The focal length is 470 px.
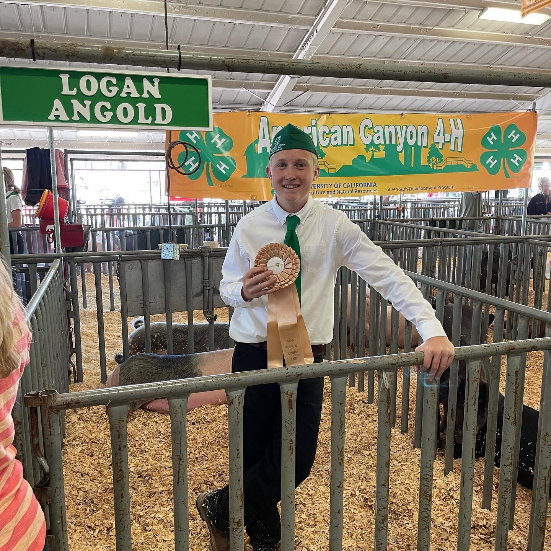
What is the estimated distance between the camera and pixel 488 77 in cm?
215

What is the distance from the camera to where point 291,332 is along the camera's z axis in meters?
2.01

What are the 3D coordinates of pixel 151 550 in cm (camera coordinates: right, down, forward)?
(-63, 139, 239)

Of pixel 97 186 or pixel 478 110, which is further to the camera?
pixel 97 186

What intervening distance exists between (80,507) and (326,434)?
1.71m

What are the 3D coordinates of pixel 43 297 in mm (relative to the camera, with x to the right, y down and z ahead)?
(-1344, 125, 2746)

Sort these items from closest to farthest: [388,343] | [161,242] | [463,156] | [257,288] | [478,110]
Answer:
[257,288] → [388,343] → [463,156] → [161,242] → [478,110]

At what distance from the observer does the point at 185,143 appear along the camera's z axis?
4746 mm

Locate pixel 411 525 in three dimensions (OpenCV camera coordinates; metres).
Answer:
(0.73, 1.35, 2.55)

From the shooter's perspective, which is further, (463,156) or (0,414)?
(463,156)

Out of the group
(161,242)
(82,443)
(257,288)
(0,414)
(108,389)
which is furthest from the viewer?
(161,242)

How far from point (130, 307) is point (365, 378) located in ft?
7.89

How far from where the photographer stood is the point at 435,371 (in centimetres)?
179

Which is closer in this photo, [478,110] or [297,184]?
[297,184]

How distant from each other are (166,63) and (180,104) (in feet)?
0.58

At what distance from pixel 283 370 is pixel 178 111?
3.89ft

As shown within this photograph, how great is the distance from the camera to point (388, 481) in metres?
1.77

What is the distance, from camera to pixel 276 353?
2049mm

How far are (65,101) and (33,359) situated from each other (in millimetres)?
1118

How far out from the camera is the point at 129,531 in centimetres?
154

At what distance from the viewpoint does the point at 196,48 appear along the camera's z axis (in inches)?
382

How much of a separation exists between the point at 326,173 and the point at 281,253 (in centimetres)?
487

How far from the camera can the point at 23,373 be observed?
74.3 inches
